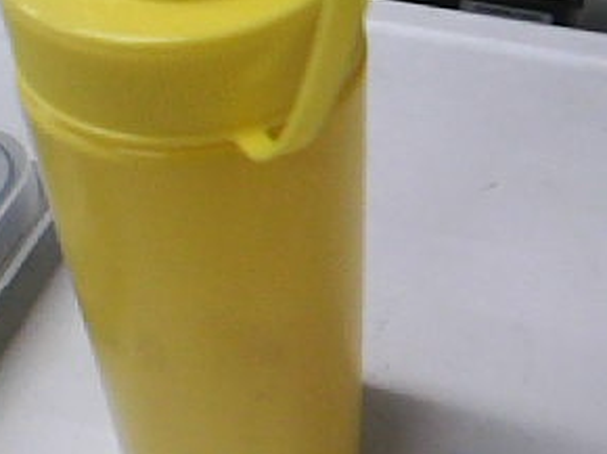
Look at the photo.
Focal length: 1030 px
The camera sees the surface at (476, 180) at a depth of 0.358 metres.
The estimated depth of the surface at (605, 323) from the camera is 0.315 metres.
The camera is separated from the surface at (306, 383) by 0.217 metres.
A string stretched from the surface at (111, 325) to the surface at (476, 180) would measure 0.190 metres.
